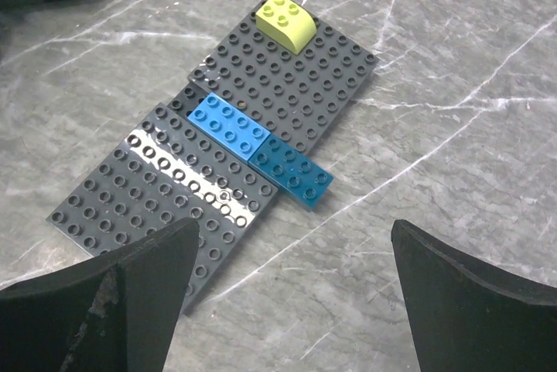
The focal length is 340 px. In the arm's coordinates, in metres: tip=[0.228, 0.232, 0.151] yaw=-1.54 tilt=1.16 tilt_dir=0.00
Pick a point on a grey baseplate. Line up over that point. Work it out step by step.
Grey baseplate: at (292, 91)
Going straight down, the gripper lands at: (287, 253)
Error right in the image ≈ 0.000 m
Error up in the image ≈ 0.142 m
Image right, in the arm's axes = (cos(yaw), sin(yaw)) = (cos(-1.54), sin(-1.54)) = (0.031, -1.000)
Image up, in the arm's axes = (-sin(yaw), cos(yaw)) = (1.000, 0.031)
Move = error right * image right + error up * image up = 0.000 * (0.031, -1.000) + 0.142 * (1.000, 0.031) = (0.142, 0.004) m
Goal = tip + move = (0.228, 0.232) + (0.142, 0.004) = (0.370, 0.236) m
Length of the move = sqrt(0.142^2 + 0.004^2) = 0.142 m
Lined up to begin with (within 0.02 m)? 0.142 >= 0.02, so no
